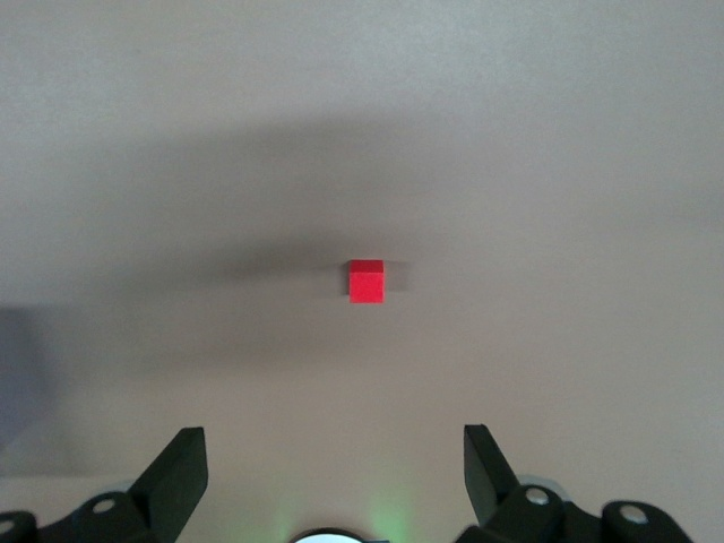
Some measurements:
Q1. fingertips to the red cube at (364, 282) under 0.2 meters?
1) Yes 2) No
A1. 2

